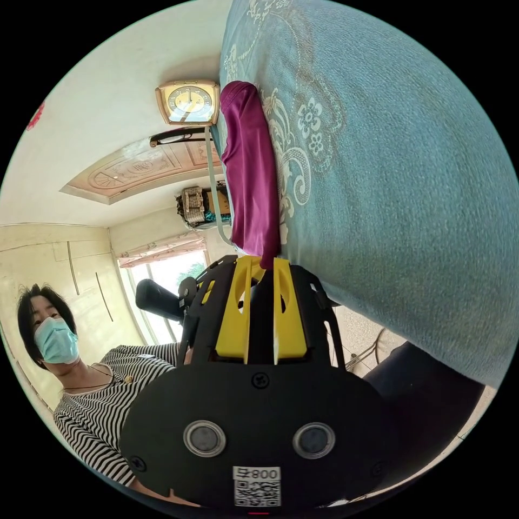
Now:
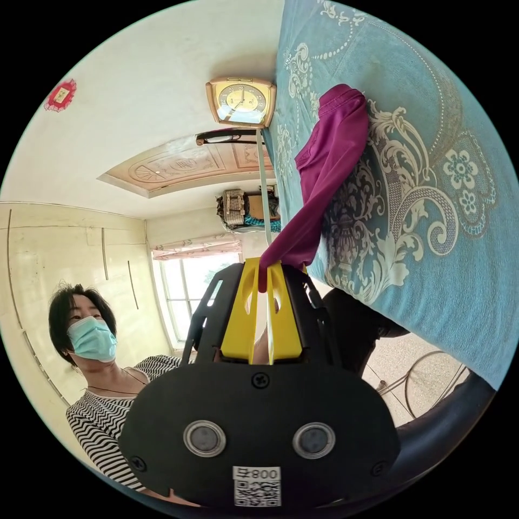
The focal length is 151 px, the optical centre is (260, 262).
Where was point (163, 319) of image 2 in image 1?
[139, 328]
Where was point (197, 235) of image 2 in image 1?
[161, 237]
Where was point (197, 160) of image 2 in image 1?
[152, 161]
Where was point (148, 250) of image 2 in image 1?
[114, 259]
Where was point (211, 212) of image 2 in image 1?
[172, 212]
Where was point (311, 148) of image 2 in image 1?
[228, 141]
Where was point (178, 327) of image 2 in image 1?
[155, 334]
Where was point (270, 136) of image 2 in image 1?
[217, 132]
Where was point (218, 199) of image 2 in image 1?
[177, 198]
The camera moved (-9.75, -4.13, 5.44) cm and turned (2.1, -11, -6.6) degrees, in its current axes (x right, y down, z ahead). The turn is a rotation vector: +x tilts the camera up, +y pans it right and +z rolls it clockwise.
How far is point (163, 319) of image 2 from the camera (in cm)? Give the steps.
In image 1: (139, 328)
Lens distortion: too large to triangulate
Depth by eye ≈ 351.4 cm
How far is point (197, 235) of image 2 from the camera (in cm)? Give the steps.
In image 1: (161, 237)
Lens distortion: too large to triangulate
Depth by eye ≈ 312.6 cm
